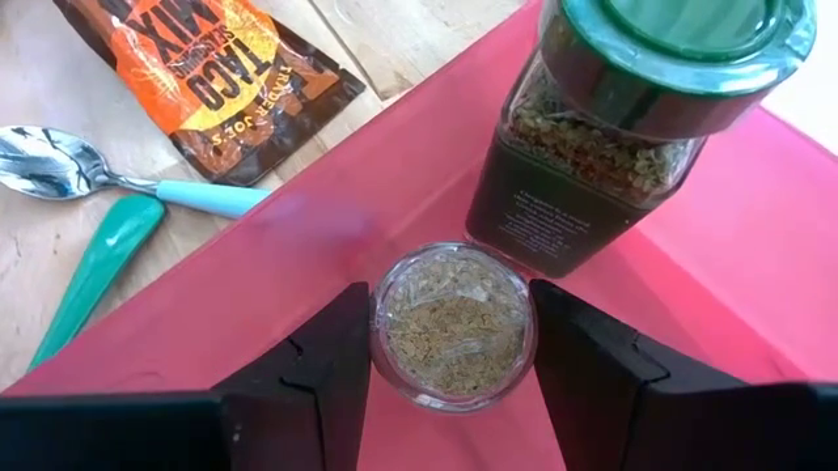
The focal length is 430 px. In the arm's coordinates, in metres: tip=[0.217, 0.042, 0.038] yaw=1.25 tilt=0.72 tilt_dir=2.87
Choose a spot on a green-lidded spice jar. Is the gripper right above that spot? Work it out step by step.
Green-lidded spice jar: pixel (616, 118)
Spot straight below the gripper: (458, 304)
Offset right in the picture ≈ 0.027 m
Offset up in the picture ≈ 0.026 m
Picture right, in the arm's axes = (cos(yaw), sin(yaw)) = (cos(1.25), sin(1.25)) = (0.315, 0.949)
Picture up, in the arm's axes = (-sin(yaw), cos(yaw)) = (-0.949, 0.315)
Move = offset right · picture right + offset up · picture up = 0.027 · (0.315, 0.949) + 0.026 · (-0.949, 0.315) = (-0.016, 0.034) m
Goal = tip + move = (0.217, 0.042) + (-0.016, 0.034) = (0.201, 0.076) m
Length of the move = √((-0.016)² + 0.034²) = 0.038 m
Lined up (within 0.02 m)? 0.038 ≥ 0.02, so no
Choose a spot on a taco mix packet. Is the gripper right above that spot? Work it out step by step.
Taco mix packet: pixel (210, 79)
Spot straight below the gripper: (458, 304)
Offset right in the picture ≈ -0.104 m
Offset up in the picture ≈ 0.107 m
Picture right, in the arm's axes = (cos(yaw), sin(yaw)) = (cos(1.25), sin(1.25)) = (0.315, 0.949)
Picture up, in the arm's axes = (-sin(yaw), cos(yaw)) = (-0.949, 0.315)
Move = offset right · picture right + offset up · picture up = -0.104 · (0.315, 0.949) + 0.107 · (-0.949, 0.315) = (-0.134, -0.065) m
Goal = tip + move = (0.217, 0.042) + (-0.134, -0.065) = (0.083, -0.023) m
Length of the move = √((-0.134)² + (-0.065)²) = 0.149 m
Lined up (within 0.02 m)? 0.149 ≥ 0.02, so no
